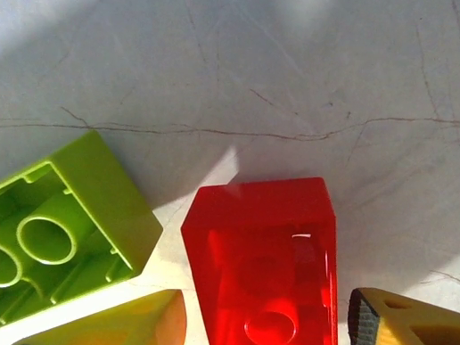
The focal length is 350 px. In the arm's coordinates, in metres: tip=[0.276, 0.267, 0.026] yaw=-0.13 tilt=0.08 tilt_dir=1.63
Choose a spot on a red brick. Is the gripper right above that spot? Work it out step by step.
Red brick: at (262, 264)
Going straight down, the gripper lands at: (268, 308)
Offset right in the picture ≈ -0.001 m
Offset up in the picture ≈ 0.019 m
Picture right, in the arm's axes = (cos(yaw), sin(yaw)) = (cos(-0.13), sin(-0.13)) = (0.992, -0.130)
Picture up, in the arm's axes = (-sin(yaw), cos(yaw)) = (0.130, 0.992)
Move = offset right · picture right + offset up · picture up = -0.001 · (0.992, -0.130) + 0.019 · (0.130, 0.992) = (0.001, 0.019) m
Goal = tip + move = (0.276, 0.267) + (0.001, 0.019) = (0.277, 0.286) m
Length of the move = √(0.001² + 0.019²) = 0.019 m
Lined up (within 0.02 m)? 0.019 < 0.02, so yes
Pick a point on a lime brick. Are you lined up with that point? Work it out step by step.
Lime brick: at (61, 228)
Going straight down, the gripper lands at: (268, 308)
Offset right in the picture ≈ -0.048 m
Offset up in the picture ≈ 0.026 m
Picture right, in the arm's axes = (cos(yaw), sin(yaw)) = (cos(-0.13), sin(-0.13)) = (0.992, -0.130)
Picture up, in the arm's axes = (-sin(yaw), cos(yaw)) = (0.130, 0.992)
Move = offset right · picture right + offset up · picture up = -0.048 · (0.992, -0.130) + 0.026 · (0.130, 0.992) = (-0.044, 0.032) m
Goal = tip + move = (0.276, 0.267) + (-0.044, 0.032) = (0.232, 0.299) m
Length of the move = √((-0.044)² + 0.032²) = 0.054 m
Lined up (within 0.02 m)? 0.054 ≥ 0.02, so no
